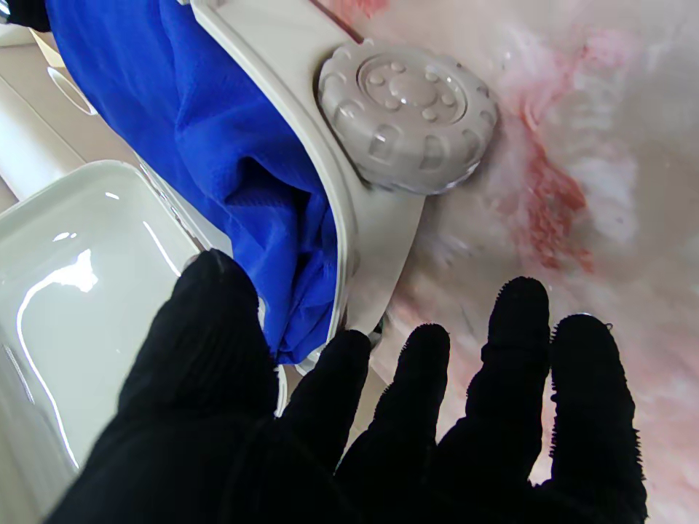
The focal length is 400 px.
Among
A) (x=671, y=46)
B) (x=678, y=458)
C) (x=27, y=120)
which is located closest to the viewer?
(x=671, y=46)

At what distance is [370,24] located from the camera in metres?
0.159

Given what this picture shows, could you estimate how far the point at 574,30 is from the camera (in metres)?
0.110

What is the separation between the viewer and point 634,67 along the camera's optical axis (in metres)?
0.104

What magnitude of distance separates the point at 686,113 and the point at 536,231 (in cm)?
6.0

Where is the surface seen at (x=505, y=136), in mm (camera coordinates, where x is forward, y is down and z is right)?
(140, -44, 54)

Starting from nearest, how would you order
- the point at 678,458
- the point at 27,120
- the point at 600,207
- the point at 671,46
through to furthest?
1. the point at 671,46
2. the point at 600,207
3. the point at 678,458
4. the point at 27,120

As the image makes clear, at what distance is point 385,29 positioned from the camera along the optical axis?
0.155 meters

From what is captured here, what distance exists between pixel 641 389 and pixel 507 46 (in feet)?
0.454

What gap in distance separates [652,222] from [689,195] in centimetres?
1.2

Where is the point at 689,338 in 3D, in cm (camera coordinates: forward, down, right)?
(12.9, 2.5, 11.0)

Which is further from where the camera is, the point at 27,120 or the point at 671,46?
the point at 27,120

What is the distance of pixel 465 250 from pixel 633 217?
0.076 metres

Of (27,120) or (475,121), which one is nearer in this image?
(475,121)

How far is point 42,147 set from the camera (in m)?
0.421

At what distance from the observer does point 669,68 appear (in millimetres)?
98

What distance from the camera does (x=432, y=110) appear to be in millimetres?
127

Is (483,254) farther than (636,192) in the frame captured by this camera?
Yes

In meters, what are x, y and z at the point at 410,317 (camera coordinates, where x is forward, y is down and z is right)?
(0.264, 0.037, 0.040)

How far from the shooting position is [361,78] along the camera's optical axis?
0.129 meters

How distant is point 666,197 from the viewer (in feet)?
0.367

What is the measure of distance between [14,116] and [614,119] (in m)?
0.569
